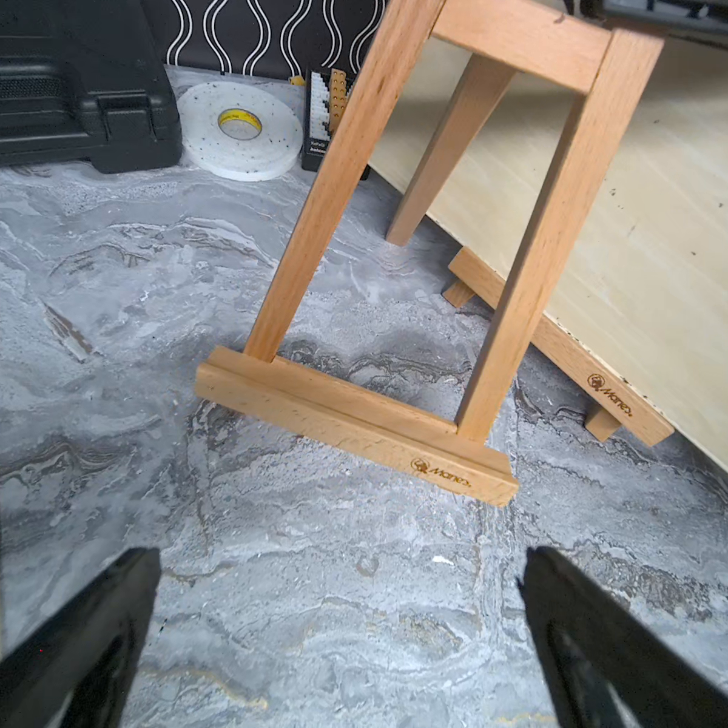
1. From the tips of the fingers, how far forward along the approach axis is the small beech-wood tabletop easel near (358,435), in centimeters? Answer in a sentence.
The axial distance from the jaws to the small beech-wood tabletop easel near (358,435) is 12.2 cm.
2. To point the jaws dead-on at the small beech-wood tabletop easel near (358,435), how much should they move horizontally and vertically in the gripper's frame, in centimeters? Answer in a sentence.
The sideways and vertical offset from the gripper's axis to the small beech-wood tabletop easel near (358,435) is 0.7 cm to the right and 6.0 cm down.
